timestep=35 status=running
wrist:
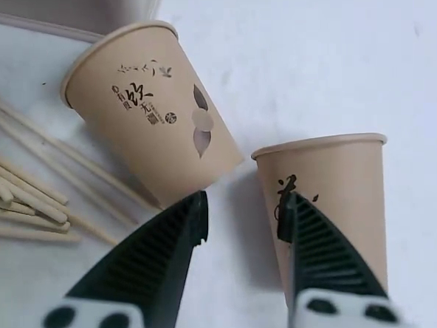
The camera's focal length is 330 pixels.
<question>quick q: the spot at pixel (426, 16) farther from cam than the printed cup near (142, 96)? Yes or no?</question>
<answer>Yes.</answer>
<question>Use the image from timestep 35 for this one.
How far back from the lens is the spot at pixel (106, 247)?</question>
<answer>0.204 m.</answer>
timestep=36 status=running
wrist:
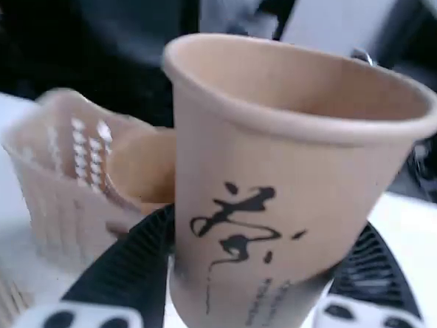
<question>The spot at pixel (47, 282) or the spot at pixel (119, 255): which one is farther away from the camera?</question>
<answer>The spot at pixel (47, 282).</answer>
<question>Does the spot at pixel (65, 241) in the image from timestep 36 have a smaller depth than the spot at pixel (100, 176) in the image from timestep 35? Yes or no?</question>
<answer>No.</answer>
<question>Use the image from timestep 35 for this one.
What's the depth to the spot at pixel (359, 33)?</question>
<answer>0.263 m.</answer>
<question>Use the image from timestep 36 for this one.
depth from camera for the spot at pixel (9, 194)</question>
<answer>0.374 m.</answer>
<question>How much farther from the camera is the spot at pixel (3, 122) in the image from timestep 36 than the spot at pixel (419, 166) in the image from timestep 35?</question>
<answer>0.197 m.</answer>
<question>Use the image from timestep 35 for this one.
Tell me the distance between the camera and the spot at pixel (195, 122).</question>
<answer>0.158 m.</answer>
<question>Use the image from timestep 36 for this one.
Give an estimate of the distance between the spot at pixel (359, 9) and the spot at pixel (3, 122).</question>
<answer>1.832 m.</answer>
